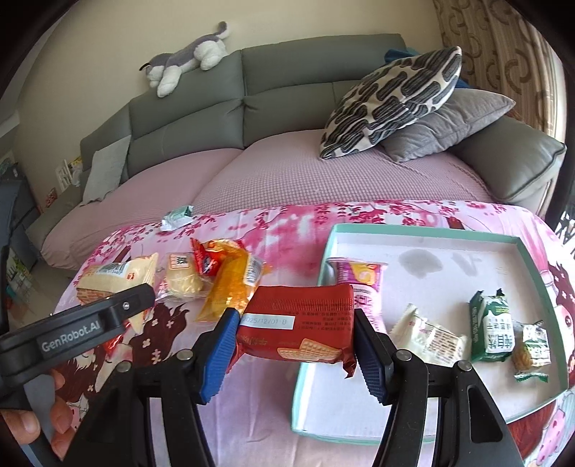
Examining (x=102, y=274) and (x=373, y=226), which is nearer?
(x=102, y=274)

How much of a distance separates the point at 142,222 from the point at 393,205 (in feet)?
1.943

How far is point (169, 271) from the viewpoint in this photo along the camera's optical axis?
229 mm

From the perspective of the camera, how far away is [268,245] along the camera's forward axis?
309 mm

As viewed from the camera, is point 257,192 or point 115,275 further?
point 257,192

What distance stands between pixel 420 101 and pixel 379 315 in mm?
425

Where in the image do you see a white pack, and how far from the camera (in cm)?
(431, 334), 15.5 cm

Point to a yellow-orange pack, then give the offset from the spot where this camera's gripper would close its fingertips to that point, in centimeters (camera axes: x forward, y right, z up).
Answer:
(234,284), offset (8.0, -5.7, 0.7)

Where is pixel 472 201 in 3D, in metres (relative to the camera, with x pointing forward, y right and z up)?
(0.309, 0.345, 0.100)

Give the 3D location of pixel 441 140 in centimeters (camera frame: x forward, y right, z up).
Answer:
(37.3, 34.3, 25.9)

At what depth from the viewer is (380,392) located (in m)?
0.065

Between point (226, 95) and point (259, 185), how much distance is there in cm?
73.5

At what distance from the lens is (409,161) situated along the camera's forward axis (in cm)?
41.4

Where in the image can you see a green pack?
(491, 329)

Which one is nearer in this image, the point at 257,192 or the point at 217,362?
the point at 217,362

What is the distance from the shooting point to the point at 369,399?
0.146 metres

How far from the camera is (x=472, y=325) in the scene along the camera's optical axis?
0.160 m

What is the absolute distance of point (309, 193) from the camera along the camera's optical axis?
0.409 metres

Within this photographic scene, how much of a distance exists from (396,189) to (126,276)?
0.416 metres

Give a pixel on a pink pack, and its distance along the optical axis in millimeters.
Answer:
[363,284], 187 millimeters

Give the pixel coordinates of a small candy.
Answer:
(532, 348)

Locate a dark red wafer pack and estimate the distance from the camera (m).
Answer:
(297, 323), 0.107 m

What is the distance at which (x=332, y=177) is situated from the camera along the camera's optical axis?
41.8 cm
